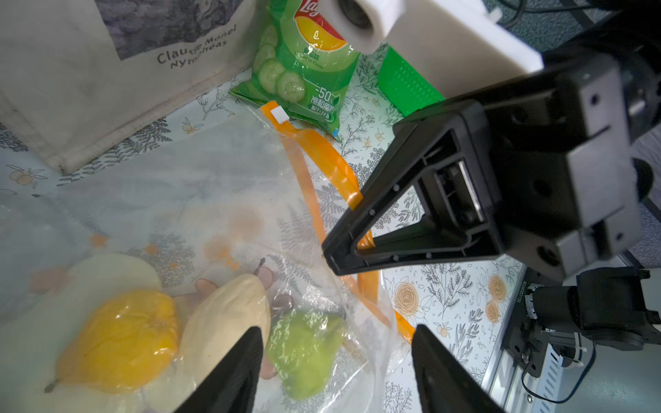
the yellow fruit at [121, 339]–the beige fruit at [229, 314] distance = 79 millimetres.
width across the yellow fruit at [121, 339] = 74 millimetres.
